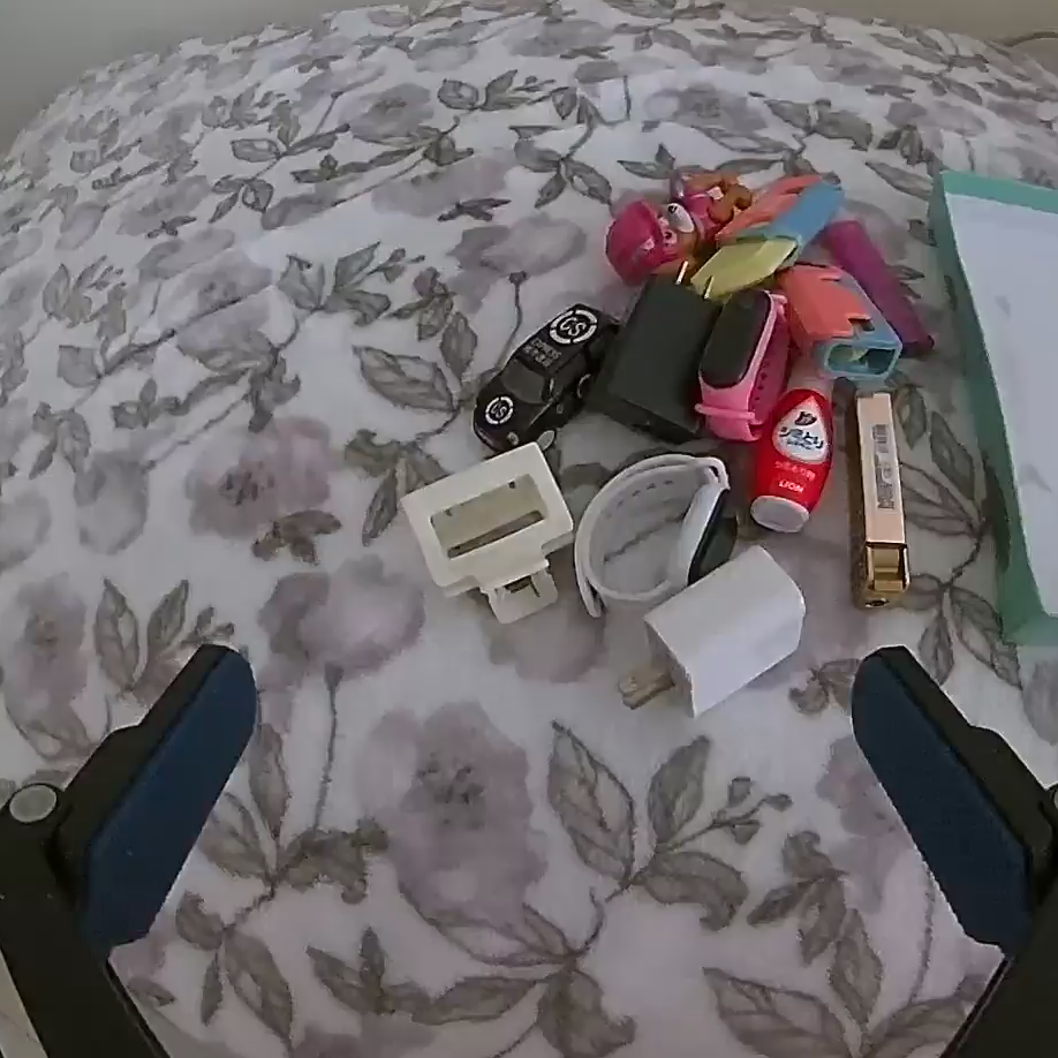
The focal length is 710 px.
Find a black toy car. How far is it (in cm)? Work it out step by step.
Position in the image: (536, 393)
Opposite edges: (487, 446), (604, 316)
Size in the image = √((604 - 487)² + (446 - 316)²) = 175 px
True size ≈ 6.8 cm
Distance from the camera = focal length · true size / size in the image = 710 · 6.8 / 175 = 27.6 cm
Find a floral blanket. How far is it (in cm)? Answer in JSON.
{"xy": [145, 409], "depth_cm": 31.6}
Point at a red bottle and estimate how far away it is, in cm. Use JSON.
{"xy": [792, 466], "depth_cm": 24.0}
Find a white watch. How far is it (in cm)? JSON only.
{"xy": [657, 492], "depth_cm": 25.3}
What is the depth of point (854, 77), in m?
0.40
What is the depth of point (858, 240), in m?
0.31
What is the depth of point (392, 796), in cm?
21.3
